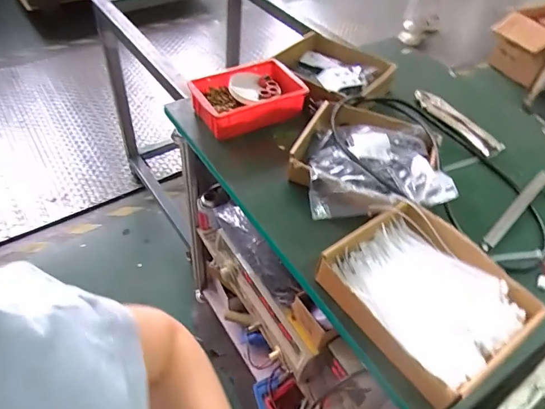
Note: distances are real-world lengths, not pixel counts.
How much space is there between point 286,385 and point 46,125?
1.721 m

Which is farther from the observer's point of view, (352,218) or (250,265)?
(250,265)

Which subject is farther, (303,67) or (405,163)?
(303,67)

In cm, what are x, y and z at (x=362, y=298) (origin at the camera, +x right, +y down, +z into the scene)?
(10.6, 11.2, 49.1)

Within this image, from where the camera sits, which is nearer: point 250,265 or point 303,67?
point 250,265

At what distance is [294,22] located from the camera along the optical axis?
1421 mm

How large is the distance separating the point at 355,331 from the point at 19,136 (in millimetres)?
1985

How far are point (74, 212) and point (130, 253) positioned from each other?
0.312 meters

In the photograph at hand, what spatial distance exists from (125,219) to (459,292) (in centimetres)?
137.3

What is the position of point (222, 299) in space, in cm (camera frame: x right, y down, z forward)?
(-14.6, 27.7, 119.8)

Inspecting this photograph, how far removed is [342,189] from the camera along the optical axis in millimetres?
621

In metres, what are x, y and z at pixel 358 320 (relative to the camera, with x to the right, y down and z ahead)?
(0.104, 0.141, 0.502)

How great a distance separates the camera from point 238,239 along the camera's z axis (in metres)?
0.873

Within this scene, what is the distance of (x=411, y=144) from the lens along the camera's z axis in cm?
71.7

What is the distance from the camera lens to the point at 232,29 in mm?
1824

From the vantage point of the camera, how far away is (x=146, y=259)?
157.0 cm

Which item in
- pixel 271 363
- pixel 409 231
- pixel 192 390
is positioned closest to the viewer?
pixel 192 390

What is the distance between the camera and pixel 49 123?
2.017 metres

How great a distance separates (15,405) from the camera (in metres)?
0.157

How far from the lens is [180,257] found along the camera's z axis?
1529 mm

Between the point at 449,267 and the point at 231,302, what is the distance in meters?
0.750

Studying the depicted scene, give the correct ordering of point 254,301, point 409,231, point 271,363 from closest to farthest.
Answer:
point 409,231, point 254,301, point 271,363

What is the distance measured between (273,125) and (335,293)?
0.384m
